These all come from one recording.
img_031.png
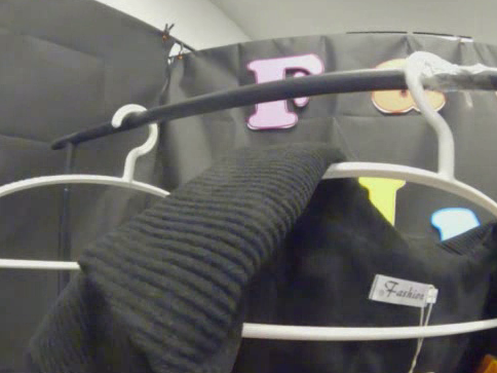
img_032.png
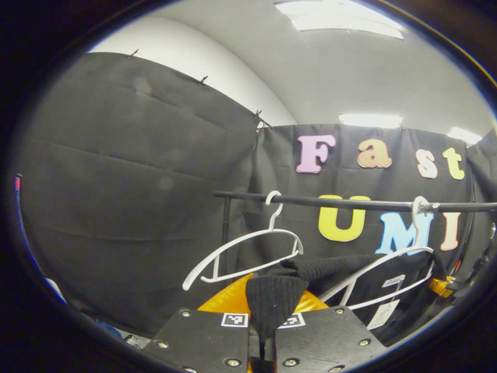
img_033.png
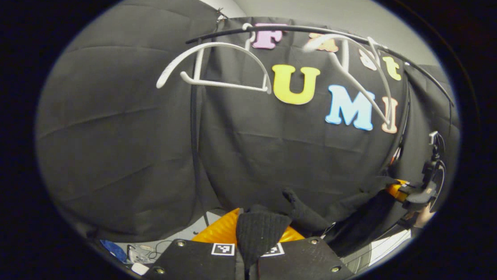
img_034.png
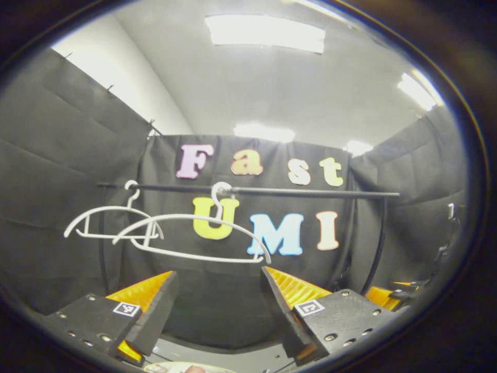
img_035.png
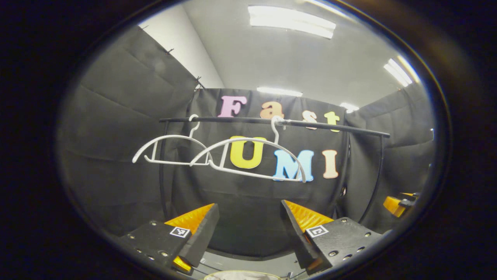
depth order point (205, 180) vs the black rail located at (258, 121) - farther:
point (205, 180)
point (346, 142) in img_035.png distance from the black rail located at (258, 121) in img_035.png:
968 millimeters
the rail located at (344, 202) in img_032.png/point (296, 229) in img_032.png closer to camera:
the rail located at (344, 202) in img_032.png
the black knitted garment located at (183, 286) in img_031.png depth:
79 millimeters
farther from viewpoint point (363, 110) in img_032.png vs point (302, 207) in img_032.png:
point (363, 110) in img_032.png
